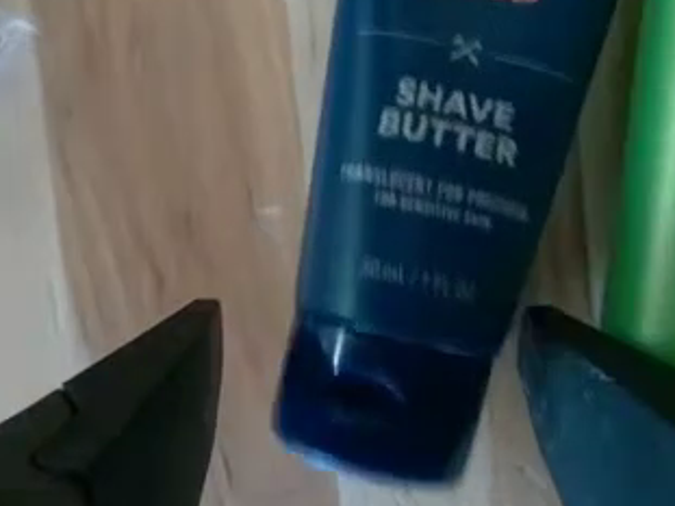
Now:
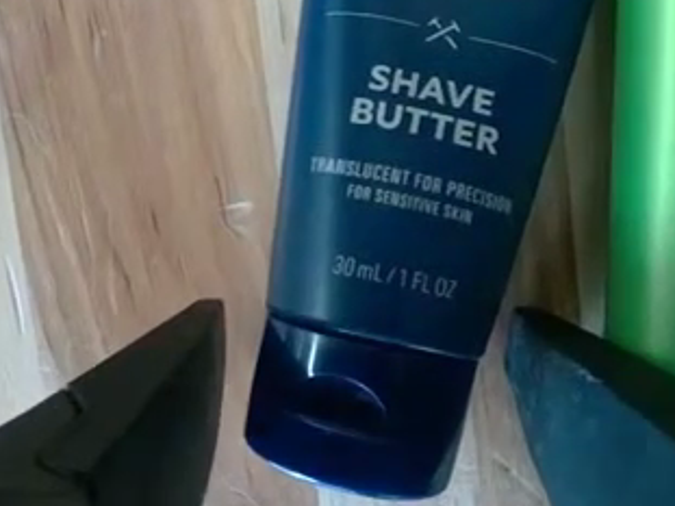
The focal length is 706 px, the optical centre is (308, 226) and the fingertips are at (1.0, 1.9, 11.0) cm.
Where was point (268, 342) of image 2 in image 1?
[298, 338]
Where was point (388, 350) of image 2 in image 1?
[409, 348]
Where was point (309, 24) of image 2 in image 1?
[340, 43]
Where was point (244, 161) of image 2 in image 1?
[275, 169]
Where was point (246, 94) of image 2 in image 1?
[278, 106]
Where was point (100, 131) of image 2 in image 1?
[139, 140]
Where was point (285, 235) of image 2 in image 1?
[314, 238]
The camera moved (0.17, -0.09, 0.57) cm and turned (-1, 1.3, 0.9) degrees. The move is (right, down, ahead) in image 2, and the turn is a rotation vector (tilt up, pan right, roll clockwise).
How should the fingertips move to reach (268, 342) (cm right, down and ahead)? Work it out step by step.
Match in image 1: (298, 338)
Lens distortion: small, but there's too little parallax to triangulate reliably
Estimated depth ≈ 9.1 cm
Right of the camera = (x - centre x) * depth / focal length = (268 - 308) * 9.1 / 706 = -0.5 cm
Down from the camera = (y - centre y) * depth / focal length = (342 - 226) * 9.1 / 706 = 1.5 cm
From the fingertips = (right, down, depth) - fingertips = (-0.5, 1.5, 9.1) - (1.0, 1.9, 11.0) = (-1.5, -0.4, -1.9) cm
Between the fingers? maybe
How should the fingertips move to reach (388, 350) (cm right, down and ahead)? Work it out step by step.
Match in image 1: (409, 348)
Lens distortion: small, but there's too little parallax to triangulate reliably
Estimated depth ≈ 8.3 cm
Right of the camera = (x - centre x) * depth / focal length = (388 - 308) * 8.3 / 706 = 0.9 cm
Down from the camera = (y - centre y) * depth / focal length = (350 - 226) * 8.3 / 706 = 1.5 cm
From the fingertips = (right, down, depth) - fingertips = (0.9, 1.5, 8.3) - (1.0, 1.9, 11.0) = (-0.1, -0.4, -2.7) cm
Between the fingers? maybe
